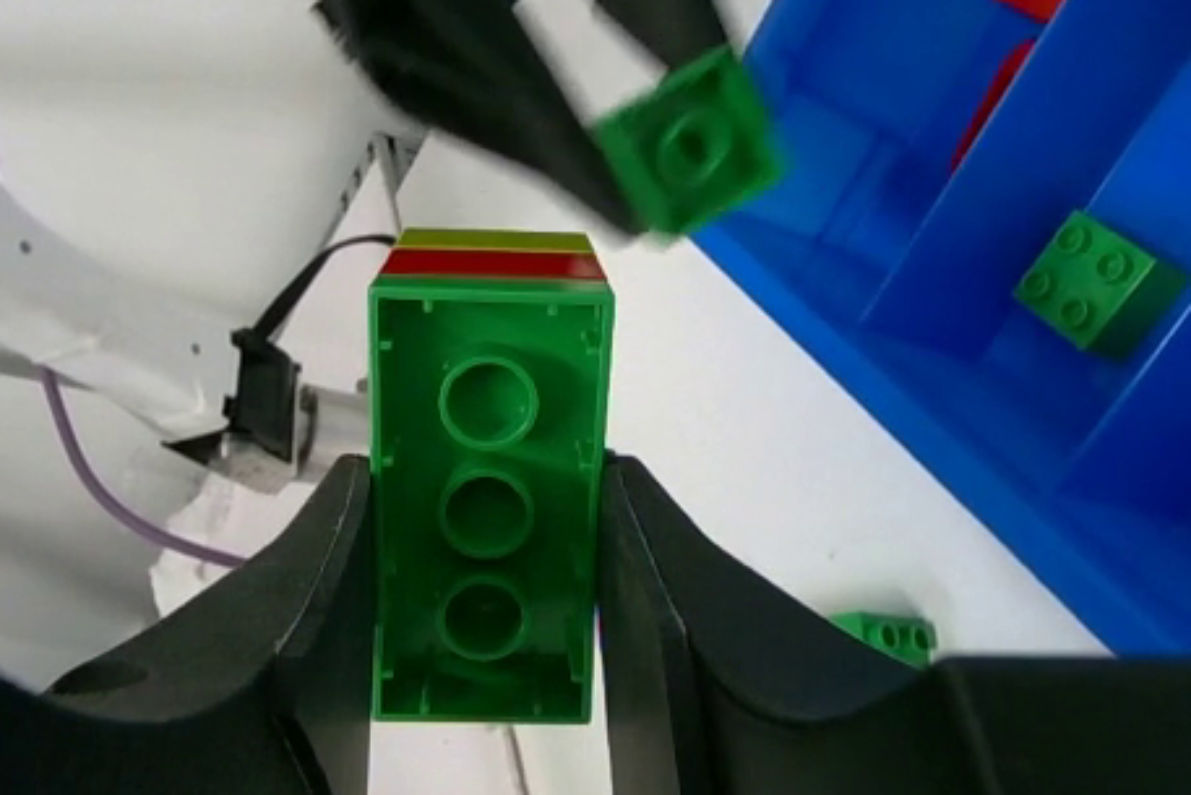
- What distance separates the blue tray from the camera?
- roughly 25.9 centimeters
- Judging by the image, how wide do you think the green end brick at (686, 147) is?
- roughly 3.6 centimeters
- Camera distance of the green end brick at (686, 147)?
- roughly 22.7 centimeters
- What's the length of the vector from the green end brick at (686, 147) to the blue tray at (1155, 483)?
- roughly 15.2 centimeters
